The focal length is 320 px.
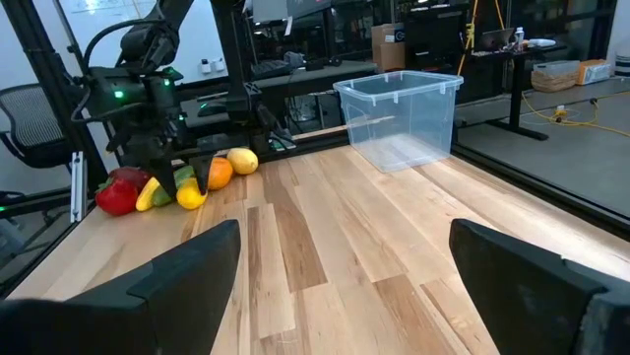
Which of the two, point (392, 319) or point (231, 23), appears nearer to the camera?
point (392, 319)

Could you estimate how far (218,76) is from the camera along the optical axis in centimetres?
304.1

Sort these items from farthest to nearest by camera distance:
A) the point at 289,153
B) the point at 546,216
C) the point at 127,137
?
the point at 289,153, the point at 127,137, the point at 546,216

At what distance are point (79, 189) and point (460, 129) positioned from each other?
3454 millimetres

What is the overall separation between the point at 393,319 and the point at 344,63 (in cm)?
107.0

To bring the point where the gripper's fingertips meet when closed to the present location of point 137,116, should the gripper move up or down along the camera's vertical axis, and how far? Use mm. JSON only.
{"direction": "up", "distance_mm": 116}

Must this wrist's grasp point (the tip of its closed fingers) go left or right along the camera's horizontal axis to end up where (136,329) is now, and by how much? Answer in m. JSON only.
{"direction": "left", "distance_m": 0.043}

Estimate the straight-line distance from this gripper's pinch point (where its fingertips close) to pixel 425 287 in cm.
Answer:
25.4

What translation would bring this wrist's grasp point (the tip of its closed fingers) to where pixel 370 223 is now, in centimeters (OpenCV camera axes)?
(5.9, 4.5, 34.2)

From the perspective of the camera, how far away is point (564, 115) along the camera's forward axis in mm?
3200

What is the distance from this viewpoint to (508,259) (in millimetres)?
79

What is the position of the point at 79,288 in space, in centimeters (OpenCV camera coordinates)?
(-31.2, 14.2, 40.7)

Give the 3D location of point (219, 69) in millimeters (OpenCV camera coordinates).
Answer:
(-973, -1030, 3024)

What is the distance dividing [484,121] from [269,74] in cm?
304.4

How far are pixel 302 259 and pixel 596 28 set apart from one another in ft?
15.957

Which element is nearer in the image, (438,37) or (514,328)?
(514,328)

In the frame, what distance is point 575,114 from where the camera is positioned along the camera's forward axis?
3.229 meters

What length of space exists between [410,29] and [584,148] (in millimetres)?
1689

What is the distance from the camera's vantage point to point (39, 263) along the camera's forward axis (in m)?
0.481

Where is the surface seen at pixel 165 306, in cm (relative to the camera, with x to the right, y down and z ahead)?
(-3.1, 2.6, 6.4)

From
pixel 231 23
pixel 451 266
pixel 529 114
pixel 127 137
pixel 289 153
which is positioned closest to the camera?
pixel 451 266

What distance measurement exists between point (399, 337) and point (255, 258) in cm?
20.8

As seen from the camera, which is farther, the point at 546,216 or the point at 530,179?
the point at 530,179

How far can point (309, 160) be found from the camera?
729 millimetres

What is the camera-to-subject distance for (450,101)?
0.558 meters

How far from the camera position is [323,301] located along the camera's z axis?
329 mm

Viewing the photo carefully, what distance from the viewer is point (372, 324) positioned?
29.3 cm
